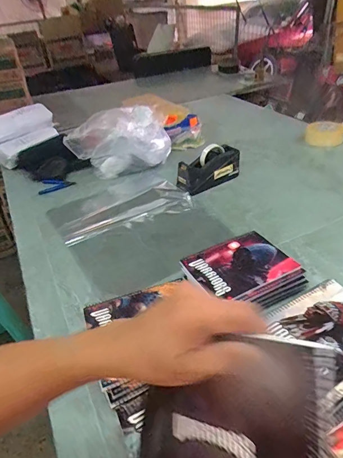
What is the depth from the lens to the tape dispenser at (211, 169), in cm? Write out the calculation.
Edges: (176, 182), (239, 154)
Physical size parallel to the image plane ≈ 21.5 cm
Size in the image = √((239 - 176)² + (182 - 154)²) = 69 px
Focal length ≈ 340 px
Distance = focal length · physical size / size in the image = 340 · 21.5 / 69 = 105.9 cm
